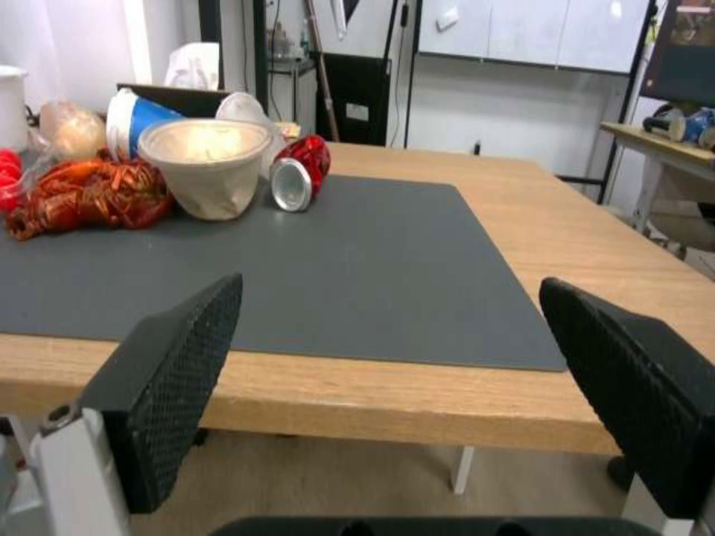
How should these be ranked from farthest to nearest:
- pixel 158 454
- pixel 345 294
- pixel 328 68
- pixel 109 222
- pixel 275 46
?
pixel 328 68, pixel 275 46, pixel 109 222, pixel 345 294, pixel 158 454

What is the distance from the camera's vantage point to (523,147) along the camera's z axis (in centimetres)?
298.2

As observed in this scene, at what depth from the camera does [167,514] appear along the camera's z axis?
3.207 feet

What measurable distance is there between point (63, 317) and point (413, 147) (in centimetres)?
292.3

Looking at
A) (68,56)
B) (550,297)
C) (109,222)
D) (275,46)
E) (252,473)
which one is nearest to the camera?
(550,297)

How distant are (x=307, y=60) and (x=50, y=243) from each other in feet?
6.936

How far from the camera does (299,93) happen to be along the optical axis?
2.137 m

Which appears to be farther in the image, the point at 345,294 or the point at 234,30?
the point at 234,30

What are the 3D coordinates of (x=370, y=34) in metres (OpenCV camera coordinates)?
(0.075, -1.292, 2.632)

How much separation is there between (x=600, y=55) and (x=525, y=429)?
2894 millimetres

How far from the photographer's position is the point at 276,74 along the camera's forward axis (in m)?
1.817

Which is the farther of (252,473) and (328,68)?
(328,68)

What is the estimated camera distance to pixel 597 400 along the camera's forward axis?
3.84 inches

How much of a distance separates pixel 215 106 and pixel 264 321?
0.549 m

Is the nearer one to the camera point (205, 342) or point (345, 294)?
point (205, 342)

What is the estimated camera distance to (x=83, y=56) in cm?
75.1

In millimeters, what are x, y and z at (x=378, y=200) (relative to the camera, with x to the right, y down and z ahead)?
(27, -78, 538)

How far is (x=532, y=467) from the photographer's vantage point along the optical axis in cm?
118.8

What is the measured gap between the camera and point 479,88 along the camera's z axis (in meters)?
2.844

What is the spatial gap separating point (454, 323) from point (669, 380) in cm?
23.4

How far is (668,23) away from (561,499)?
1.125m

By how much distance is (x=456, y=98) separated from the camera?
2869 millimetres

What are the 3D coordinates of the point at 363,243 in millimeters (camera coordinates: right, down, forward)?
(4, -24, 420)
